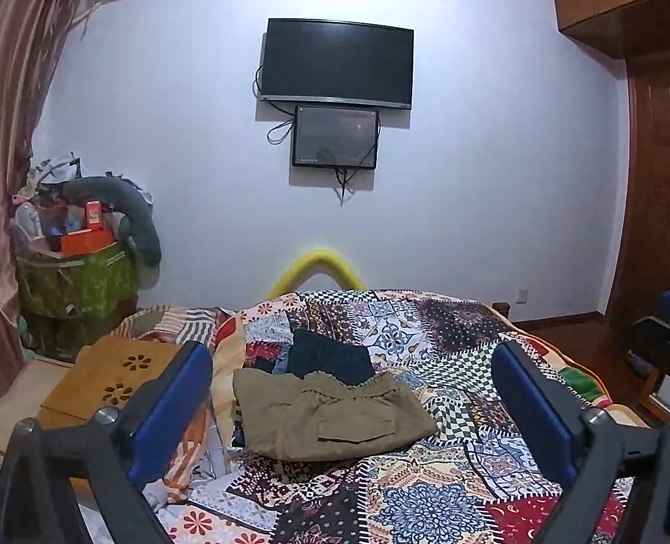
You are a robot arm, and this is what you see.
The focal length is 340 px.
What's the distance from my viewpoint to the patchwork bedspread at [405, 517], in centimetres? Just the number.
31

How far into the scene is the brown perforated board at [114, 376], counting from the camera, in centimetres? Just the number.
66

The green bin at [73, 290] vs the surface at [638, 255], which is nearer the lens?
green bin at [73, 290]

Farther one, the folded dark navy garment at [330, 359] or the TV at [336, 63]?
TV

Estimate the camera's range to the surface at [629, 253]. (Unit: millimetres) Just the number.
1720

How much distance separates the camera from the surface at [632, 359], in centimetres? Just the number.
135

